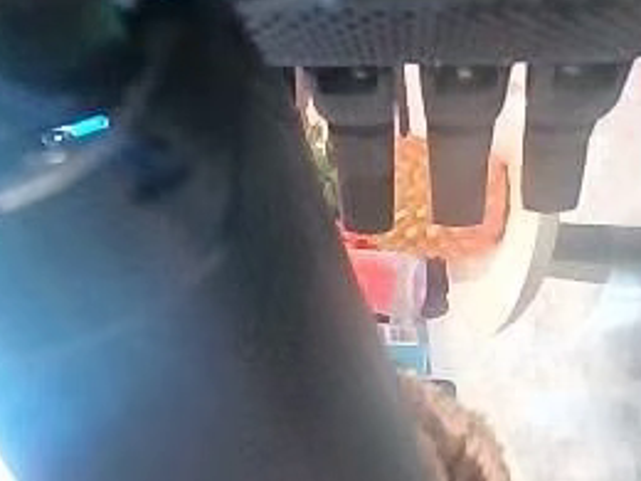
[request] What's the as-the-crow-flies distance from pixel (277, 479) to pixel (146, 324)? (Unit: cm) Leave out the unit.
[reply] 2.3
[request] Between pixel (134, 233) and pixel (600, 435), what's the distance? (Unit: cm) Leave out the unit.
[reply] 47.2
[request] Report the point-to-point distance between pixel (8, 312) and pixel (237, 319). (Unit: cm) Leave out the unit.
[reply] 1.9
[request] Need the farther of pixel (600, 435) and pixel (277, 479) from the camera.
[reply] pixel (600, 435)
[request] So is pixel (8, 312) further from the camera than 10 centimetres, would you say? Write 1 for yes and 0 for no.
[reply] 0
[request] How far does the camera sit from pixel (134, 233)? (Unit: cm) Leave out the unit.
[reply] 6.3
[request] Range to pixel (146, 324)? (Unit: cm) Leave out the unit.
[reply] 6.6
[request] Pixel (237, 319) — depth? (Unit: cm) Leave out the unit.
[reply] 6.9
